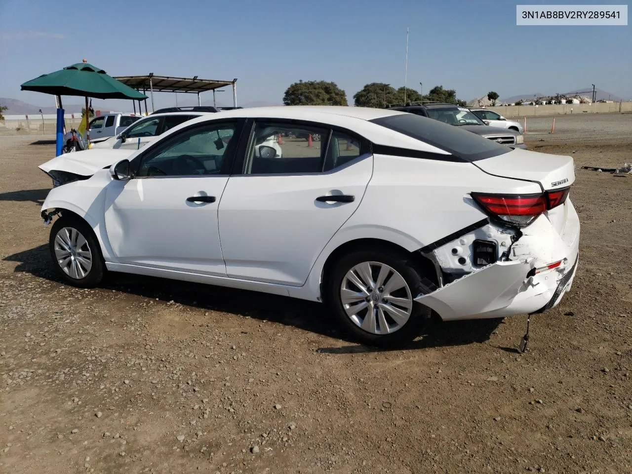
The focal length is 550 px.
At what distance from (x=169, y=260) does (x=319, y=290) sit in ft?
4.83

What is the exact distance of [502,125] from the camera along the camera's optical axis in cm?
2152

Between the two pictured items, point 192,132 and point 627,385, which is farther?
point 192,132

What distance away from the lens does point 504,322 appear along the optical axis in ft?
14.6

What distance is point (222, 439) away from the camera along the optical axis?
2996mm

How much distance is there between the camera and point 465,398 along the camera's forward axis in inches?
132

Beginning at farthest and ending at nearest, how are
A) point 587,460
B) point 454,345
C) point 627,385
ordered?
point 454,345 > point 627,385 > point 587,460

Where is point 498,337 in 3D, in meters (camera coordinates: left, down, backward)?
(-1.39, 0.77, -4.17)

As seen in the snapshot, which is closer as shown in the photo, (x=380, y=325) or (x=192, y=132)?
(x=380, y=325)

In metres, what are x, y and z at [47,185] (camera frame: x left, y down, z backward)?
(6.55, -1.24, -13.34)

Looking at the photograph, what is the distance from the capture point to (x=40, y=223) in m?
8.58

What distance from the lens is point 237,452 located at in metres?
2.88

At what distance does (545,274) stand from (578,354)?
0.77 meters

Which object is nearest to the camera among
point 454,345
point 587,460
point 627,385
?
point 587,460

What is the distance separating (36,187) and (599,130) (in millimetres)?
28166

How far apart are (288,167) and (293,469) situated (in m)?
2.29

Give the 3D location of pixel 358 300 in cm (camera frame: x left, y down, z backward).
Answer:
(-31, 46, -395)

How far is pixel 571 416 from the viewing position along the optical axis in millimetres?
3111

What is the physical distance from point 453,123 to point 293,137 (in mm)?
11708

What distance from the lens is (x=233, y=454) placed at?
113 inches

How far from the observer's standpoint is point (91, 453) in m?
2.89

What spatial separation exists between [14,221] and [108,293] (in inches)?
180
